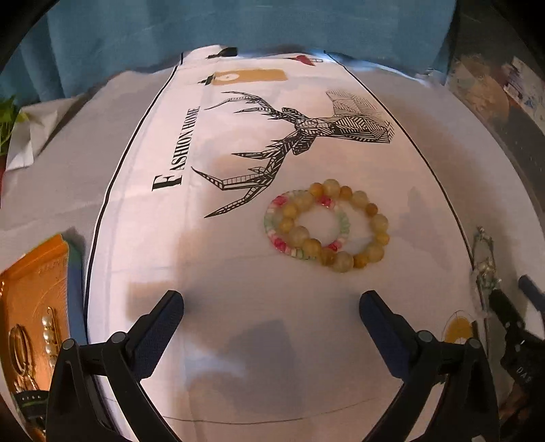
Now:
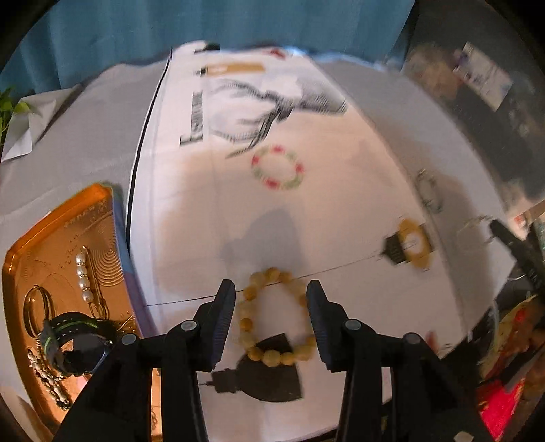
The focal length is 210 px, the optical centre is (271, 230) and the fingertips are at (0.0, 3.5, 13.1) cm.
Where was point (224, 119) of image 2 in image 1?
[216, 151]
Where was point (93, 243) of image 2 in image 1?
[57, 307]
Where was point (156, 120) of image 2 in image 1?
[137, 147]
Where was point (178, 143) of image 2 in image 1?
[151, 185]
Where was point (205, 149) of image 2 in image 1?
[180, 199]
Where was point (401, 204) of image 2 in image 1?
[455, 297]
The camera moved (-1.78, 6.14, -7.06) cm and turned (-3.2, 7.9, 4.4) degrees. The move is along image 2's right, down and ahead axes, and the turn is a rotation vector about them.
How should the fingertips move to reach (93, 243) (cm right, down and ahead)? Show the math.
In image 1: (57, 307)
Lens distortion: too large to triangulate
Depth by eye ≈ 14.6 cm
Right of the camera ≈ -16.8 cm
Down from the camera ≈ 1.2 cm
From the fingertips = (right, down, depth) - fingertips = (-16.8, 1.2, 14.6) - (0.0, 3.5, 13.1) = (-16.8, -2.3, 1.5) cm
Would closing now pinch that exact spot? no
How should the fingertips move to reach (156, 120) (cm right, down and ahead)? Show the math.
In image 1: (137, 147)
Lens distortion: noticeable, but triangulation still works here
Corrected for the turn = (137, 147) rotated by (3.2, -7.9, -4.4) degrees = (80, 136)
Parallax in x = 80 - 156 = -76 px
Pixels from centre = 80 - 271 = -191 px
Depth = (focal length × move right - pixels from centre × move ahead) / parallax = (210 × (-1.78) - (-191) × (-7.06)) / (-76) = (-373.8 - 1348.46) / (-76) = -1722.26 / (-76) = 22.7 cm
Right of the camera ≈ -15.7 cm
Down from the camera ≈ -15.1 cm
From the fingertips = (right, down, depth) - fingertips = (-15.7, -15.1, 22.7) - (0.0, 3.5, 13.1) = (-15.7, -18.6, 9.6) cm
Would closing now pinch that exact spot? no
